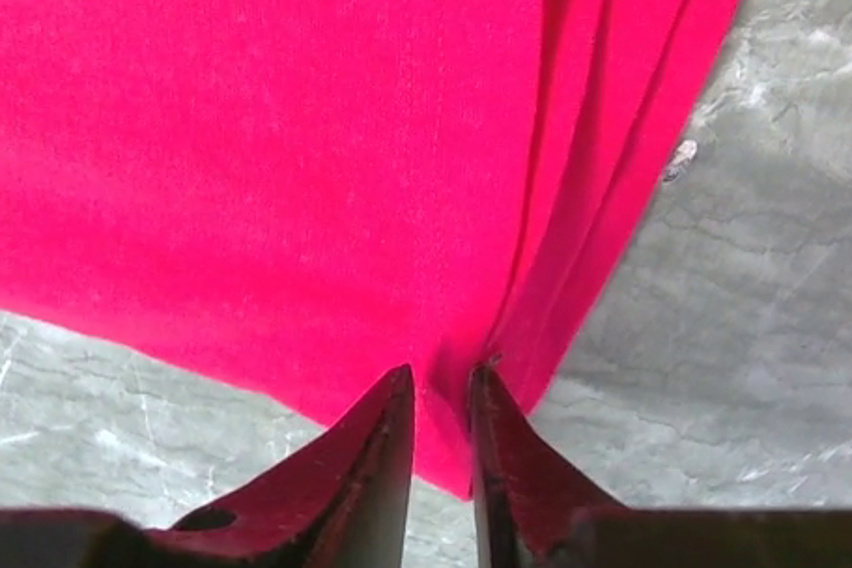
Input: Where does the crimson cloth seen at 292,124 sit laterally compared with the fingertips?
Output: About 2.8 centimetres to the left, I think.
Input: How much approach distance remains between the fingertips and the crimson cloth seen at 292,124?
Output: 3.2 centimetres forward.
